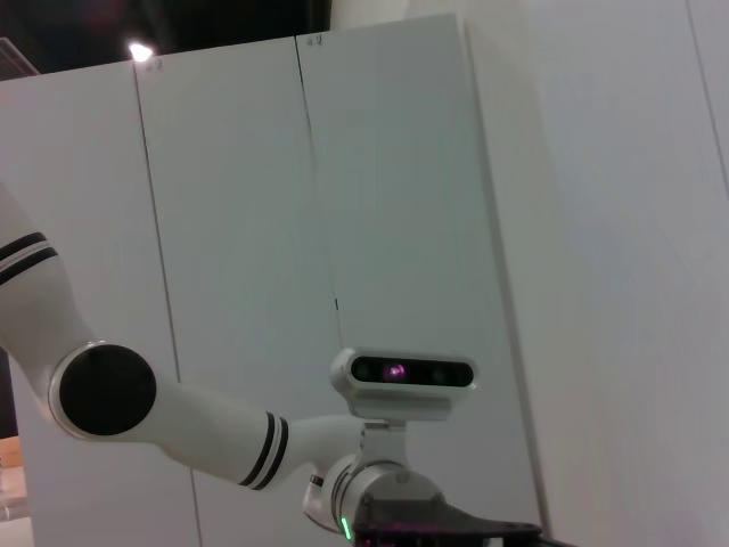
the surface at <330, 140> depth estimate: 1.43 meters
distance from camera to the surface at <500, 292>: 1.41 meters
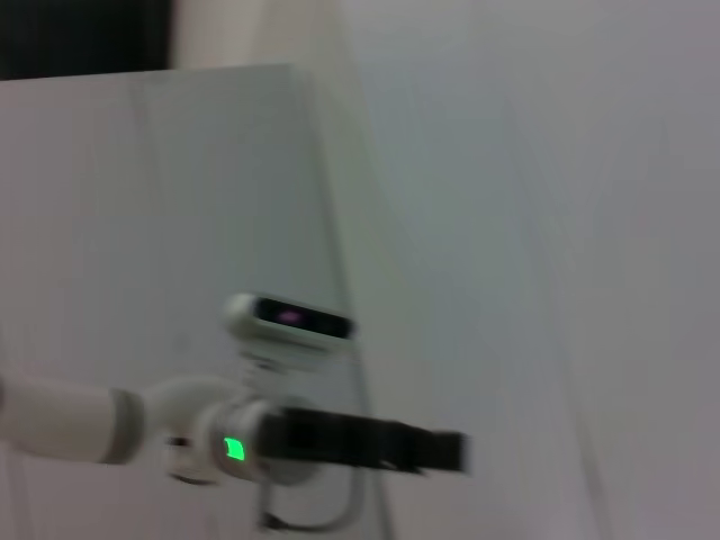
the surface at <93, 93> depth estimate: 1.41 meters
distance from camera to the surface at <452, 206>: 0.98 meters
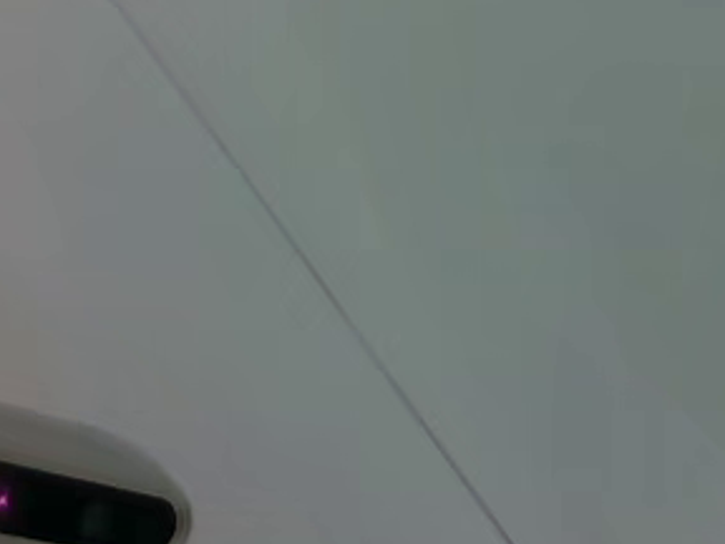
the surface at <104, 31> depth estimate: 0.81 meters
distance from camera to the surface at <84, 195>: 0.92 meters
